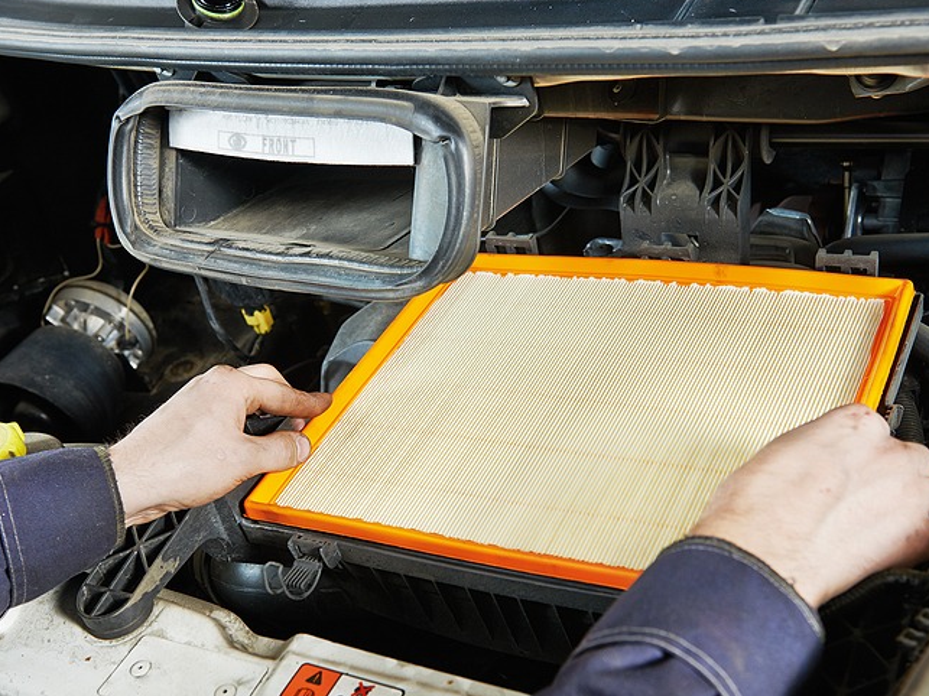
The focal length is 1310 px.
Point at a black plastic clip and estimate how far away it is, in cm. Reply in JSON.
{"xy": [302, 568], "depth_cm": 80.8}
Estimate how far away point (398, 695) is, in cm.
73.1
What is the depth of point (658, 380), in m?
0.828
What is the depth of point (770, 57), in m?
0.705
